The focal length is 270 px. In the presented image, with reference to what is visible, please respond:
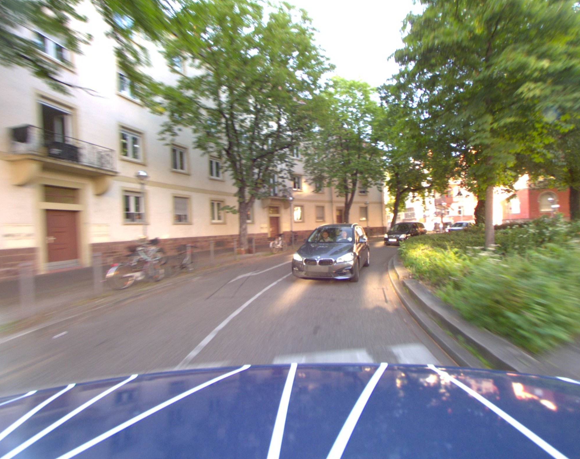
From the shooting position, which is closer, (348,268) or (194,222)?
(348,268)

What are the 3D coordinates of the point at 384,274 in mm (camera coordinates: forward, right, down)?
(8783, 3148, 1488)

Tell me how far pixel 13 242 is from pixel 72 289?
3138 mm

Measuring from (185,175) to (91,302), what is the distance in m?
11.0

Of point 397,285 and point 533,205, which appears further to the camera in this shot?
point 533,205

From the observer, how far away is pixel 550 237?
6889mm

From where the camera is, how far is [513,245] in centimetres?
751

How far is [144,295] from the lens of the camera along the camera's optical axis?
22.9 ft

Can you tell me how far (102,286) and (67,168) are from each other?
4622 millimetres

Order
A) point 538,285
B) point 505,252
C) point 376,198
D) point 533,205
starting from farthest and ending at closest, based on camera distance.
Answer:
1. point 533,205
2. point 376,198
3. point 505,252
4. point 538,285

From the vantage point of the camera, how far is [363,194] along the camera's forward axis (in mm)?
31190

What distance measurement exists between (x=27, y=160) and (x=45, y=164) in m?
0.45

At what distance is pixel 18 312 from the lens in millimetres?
5653

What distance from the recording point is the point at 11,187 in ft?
28.6

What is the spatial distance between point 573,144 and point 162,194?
1904cm

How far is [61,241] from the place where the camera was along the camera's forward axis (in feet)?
33.9

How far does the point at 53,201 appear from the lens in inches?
441

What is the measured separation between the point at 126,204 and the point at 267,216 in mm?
11346

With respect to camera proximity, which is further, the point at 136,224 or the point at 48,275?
the point at 136,224

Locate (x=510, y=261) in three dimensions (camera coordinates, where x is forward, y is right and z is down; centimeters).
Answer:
(690, 581, 85)

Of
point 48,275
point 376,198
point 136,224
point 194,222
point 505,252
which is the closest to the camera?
point 505,252

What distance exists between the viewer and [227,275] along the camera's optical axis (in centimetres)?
1001

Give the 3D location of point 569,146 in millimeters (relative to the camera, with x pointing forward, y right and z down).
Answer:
(10633, 11340, -3373)
